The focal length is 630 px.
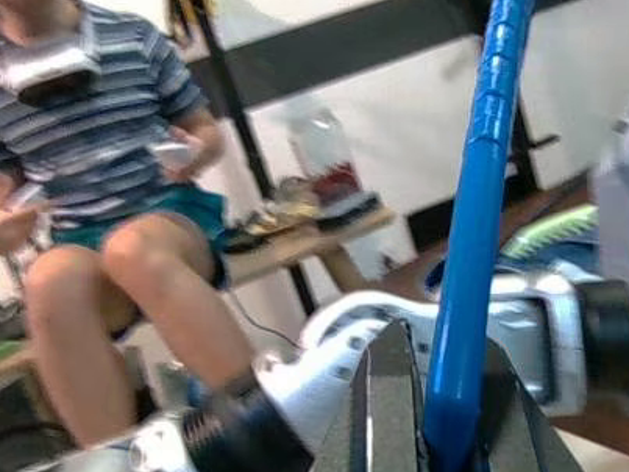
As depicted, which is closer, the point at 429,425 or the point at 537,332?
the point at 429,425

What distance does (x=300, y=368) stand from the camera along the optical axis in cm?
24.2

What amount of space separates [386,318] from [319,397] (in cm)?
3.9

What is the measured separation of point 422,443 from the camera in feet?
0.241

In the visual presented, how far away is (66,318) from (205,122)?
56.3cm

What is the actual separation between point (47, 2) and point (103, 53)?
12.5cm

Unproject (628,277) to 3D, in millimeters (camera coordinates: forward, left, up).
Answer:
(251, -130, -17)

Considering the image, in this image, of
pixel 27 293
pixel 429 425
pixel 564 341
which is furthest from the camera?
pixel 27 293

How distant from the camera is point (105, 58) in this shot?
4.192 ft

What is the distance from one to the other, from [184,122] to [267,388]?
1.204 metres

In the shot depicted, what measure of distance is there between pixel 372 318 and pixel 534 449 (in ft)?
0.560

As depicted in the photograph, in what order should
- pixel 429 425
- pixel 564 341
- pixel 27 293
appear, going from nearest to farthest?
pixel 429 425 → pixel 564 341 → pixel 27 293

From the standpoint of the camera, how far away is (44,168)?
4.202ft

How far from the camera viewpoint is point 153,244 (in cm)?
103.0

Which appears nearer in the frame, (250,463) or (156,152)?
(250,463)

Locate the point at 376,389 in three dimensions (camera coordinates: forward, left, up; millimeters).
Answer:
(80, -8, -20)

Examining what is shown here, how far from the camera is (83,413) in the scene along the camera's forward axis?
1.007m

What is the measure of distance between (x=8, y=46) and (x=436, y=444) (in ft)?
4.385

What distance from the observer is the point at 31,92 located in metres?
1.242

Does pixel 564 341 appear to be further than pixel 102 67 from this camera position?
No

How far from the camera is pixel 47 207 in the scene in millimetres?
1310

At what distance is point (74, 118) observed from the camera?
4.146 feet

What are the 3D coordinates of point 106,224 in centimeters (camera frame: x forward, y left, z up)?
(132.3, 41.7, 2.3)
